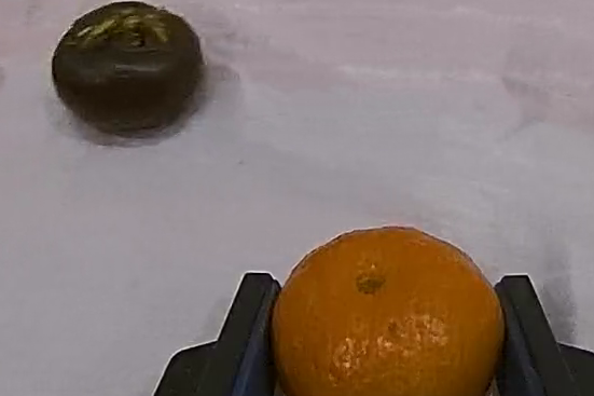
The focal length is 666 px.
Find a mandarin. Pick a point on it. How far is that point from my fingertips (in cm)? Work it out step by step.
Where the fingertips would meet: pixel (390, 307), depth ≈ 12.9 cm
Mandarin: pixel (388, 342), depth ≈ 9.3 cm
Forward = object depth - fingertip depth = 9.3 - 12.9 = -3.6 cm
Right of the fingertips ≈ -0.1 cm
Down from the fingertips ≈ -0.5 cm
Distance = sqrt(forward^2 + right^2 + down^2) = sqrt((-3.6)^2 + (-0.1)^2 + (-0.5)^2) = 3.6 cm
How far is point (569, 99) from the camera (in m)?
0.160
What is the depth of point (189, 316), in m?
0.127
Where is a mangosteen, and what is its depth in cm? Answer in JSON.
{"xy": [125, 70], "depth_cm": 14.6}
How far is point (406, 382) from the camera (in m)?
0.091
